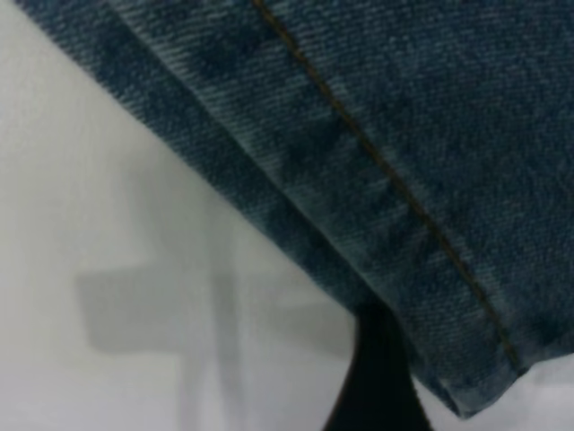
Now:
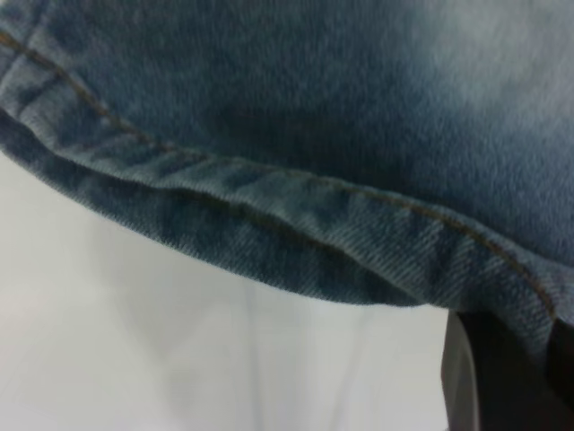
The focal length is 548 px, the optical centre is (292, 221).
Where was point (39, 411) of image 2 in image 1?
out of view
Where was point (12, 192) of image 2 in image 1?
out of view
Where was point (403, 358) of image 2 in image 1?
out of view
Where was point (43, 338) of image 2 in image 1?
out of view
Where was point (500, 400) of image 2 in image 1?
on the gripper
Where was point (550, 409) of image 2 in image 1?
on the gripper
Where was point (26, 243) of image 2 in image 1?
out of view
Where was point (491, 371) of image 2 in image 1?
on the gripper
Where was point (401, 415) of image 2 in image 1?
out of view
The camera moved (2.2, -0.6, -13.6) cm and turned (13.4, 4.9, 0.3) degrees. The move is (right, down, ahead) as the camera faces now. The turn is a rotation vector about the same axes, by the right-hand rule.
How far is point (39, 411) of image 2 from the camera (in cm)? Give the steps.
Match in image 1: out of view, so can't triangulate
Depth by eye ≈ 24.9 cm
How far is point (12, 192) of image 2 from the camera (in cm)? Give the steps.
Match in image 1: out of view, so can't triangulate
Depth by eye ≈ 21.6 cm
